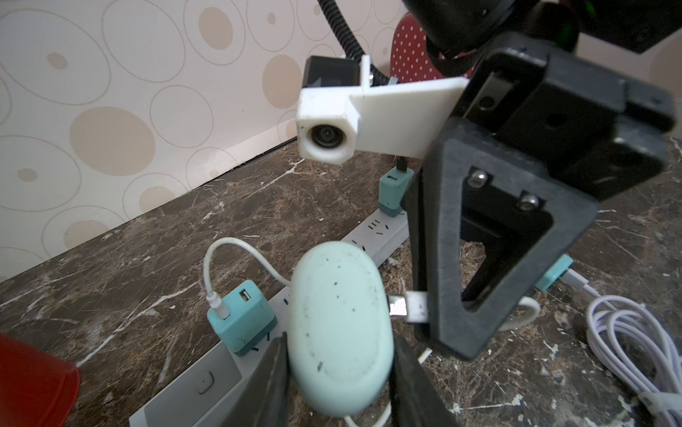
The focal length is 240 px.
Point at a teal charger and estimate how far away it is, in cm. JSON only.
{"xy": [249, 322], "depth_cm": 18.8}
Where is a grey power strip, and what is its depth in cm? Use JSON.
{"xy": [195, 402], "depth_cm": 18.1}
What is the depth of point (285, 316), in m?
0.22
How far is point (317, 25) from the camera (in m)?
0.54
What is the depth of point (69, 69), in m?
0.33
